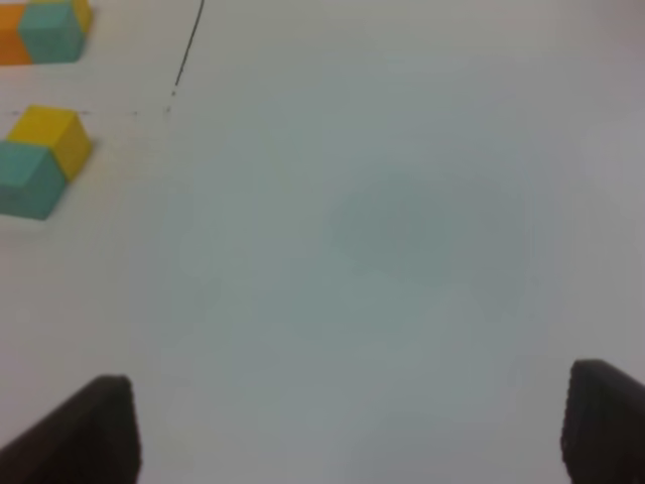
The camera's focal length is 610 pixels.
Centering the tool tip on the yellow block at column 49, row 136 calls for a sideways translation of 19 cm to the left.
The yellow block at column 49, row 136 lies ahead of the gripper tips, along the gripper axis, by 34 cm.
